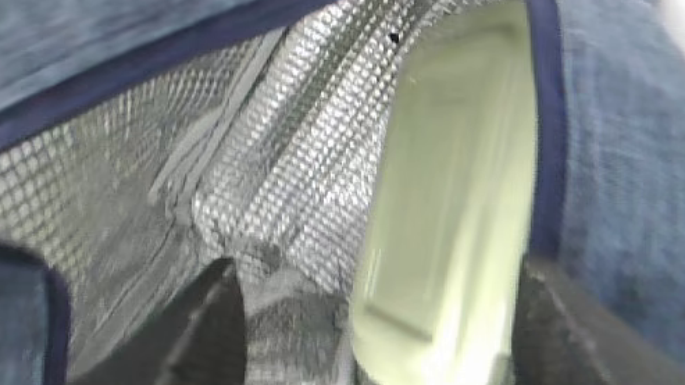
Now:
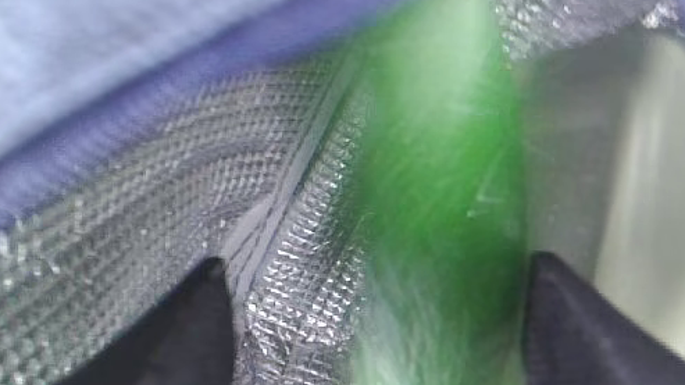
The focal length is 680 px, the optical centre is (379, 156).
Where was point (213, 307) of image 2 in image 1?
on the gripper
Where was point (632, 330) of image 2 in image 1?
on the gripper
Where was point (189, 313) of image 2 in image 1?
on the gripper
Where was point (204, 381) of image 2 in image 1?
on the gripper
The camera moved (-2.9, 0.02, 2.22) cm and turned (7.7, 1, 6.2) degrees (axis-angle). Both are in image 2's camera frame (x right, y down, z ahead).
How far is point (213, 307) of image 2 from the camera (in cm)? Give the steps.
In image 1: it moves with the camera, so can't triangulate
Depth: about 10.2 cm
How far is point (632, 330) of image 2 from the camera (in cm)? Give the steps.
In image 1: it moves with the camera, so can't triangulate
Depth: about 9.3 cm
